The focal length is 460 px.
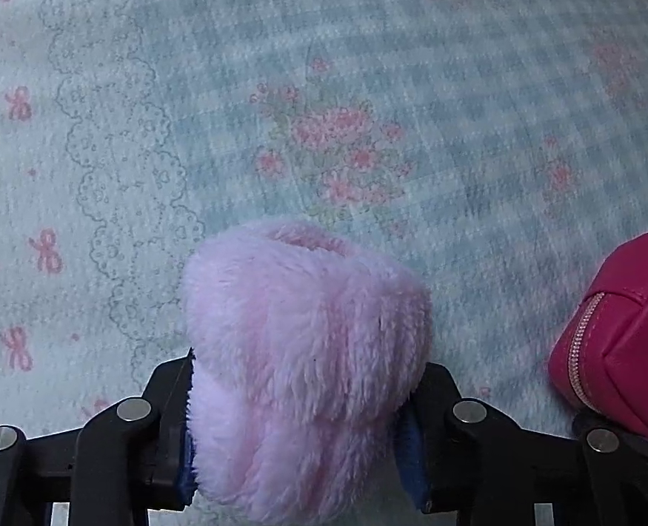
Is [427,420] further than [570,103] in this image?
No

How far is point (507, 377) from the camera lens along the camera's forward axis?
15.6 centimetres

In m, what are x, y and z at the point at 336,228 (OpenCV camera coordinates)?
(0.004, -0.012, 0.153)

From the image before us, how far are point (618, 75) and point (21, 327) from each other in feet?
0.973

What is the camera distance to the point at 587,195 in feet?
0.572

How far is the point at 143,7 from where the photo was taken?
0.154 meters

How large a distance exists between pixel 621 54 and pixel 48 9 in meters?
0.293

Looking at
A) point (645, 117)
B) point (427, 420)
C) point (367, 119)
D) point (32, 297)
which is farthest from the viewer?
point (645, 117)

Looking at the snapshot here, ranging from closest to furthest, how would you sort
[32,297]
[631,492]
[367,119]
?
[631,492] < [32,297] < [367,119]

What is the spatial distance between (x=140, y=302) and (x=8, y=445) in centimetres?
8.0

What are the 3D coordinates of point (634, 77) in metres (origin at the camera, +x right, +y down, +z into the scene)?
(0.175, -0.097, 0.195)

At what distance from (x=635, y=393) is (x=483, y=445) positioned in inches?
3.51

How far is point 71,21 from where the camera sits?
14.7cm

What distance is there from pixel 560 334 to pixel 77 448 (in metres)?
0.165

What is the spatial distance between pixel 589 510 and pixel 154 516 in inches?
5.13

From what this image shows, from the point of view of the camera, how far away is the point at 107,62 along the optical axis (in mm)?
148

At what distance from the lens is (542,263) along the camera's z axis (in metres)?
0.165

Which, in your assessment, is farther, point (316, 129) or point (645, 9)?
point (645, 9)

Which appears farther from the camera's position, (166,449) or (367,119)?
(367,119)

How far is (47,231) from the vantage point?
137 mm

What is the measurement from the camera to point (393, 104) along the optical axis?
0.540 feet

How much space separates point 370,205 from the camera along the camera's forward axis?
15.7 centimetres

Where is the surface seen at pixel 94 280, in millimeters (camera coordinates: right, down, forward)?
(-76, 7, 138)
